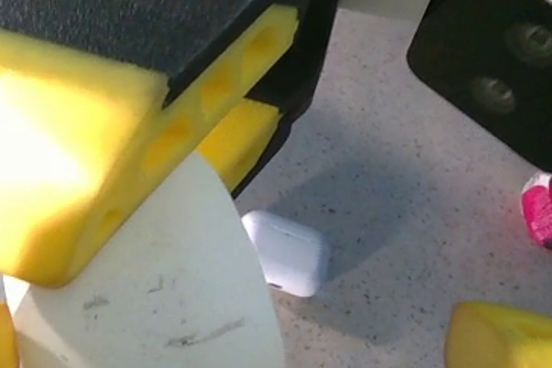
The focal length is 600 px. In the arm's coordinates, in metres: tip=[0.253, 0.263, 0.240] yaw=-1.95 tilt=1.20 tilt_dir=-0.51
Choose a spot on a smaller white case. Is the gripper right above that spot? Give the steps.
Smaller white case: at (285, 251)
Spot straight below the gripper: (231, 333)
Gap right in the picture ≈ 0.102 m
Gap up in the picture ≈ 0.135 m
Picture right, in the arm's axes = (cos(yaw), sin(yaw)) = (cos(-1.95), sin(-1.95)) = (-0.370, -0.929)
Picture up, in the arm's axes = (-sin(yaw), cos(yaw)) = (0.929, -0.370)
Move = gap right × picture right + gap up × picture up = 0.102 × (-0.370, -0.929) + 0.135 × (0.929, -0.370) = (0.088, -0.145) m
Target = tip + move = (0.253, 0.263) + (0.088, -0.145) = (0.341, 0.118) m
Distance to move = √(0.088² + (-0.145)²) = 0.170 m
Lined up (within 0.02 m)? 0.170 ≥ 0.02, so no
